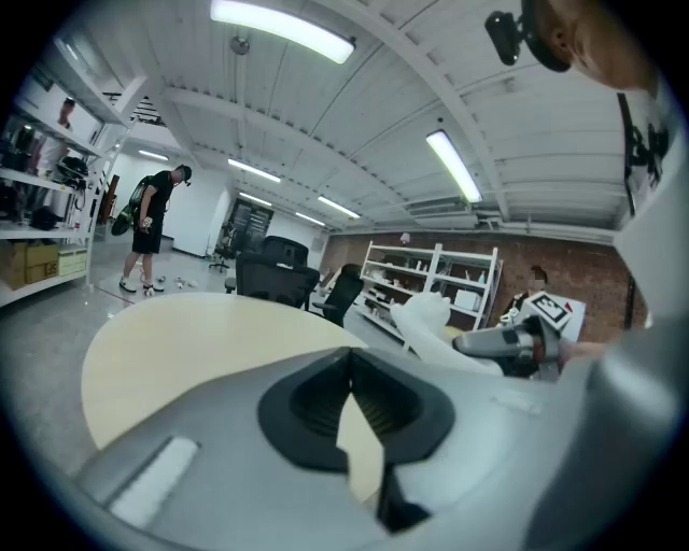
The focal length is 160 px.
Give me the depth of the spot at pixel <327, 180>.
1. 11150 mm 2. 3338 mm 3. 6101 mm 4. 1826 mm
2.
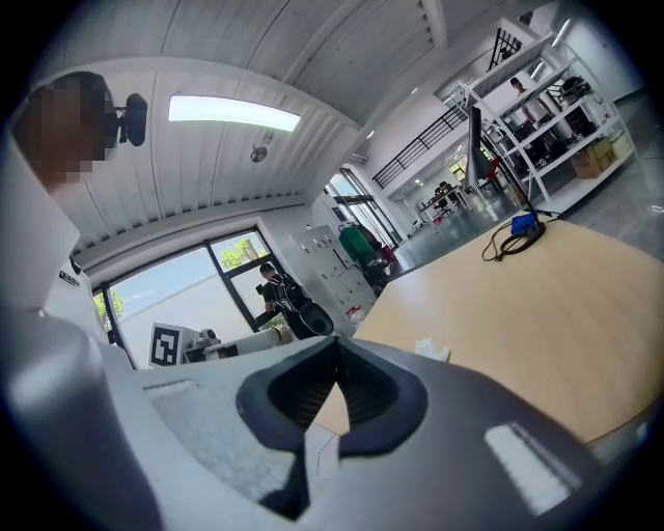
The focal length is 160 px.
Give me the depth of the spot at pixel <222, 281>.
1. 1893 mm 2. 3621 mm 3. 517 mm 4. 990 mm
1.
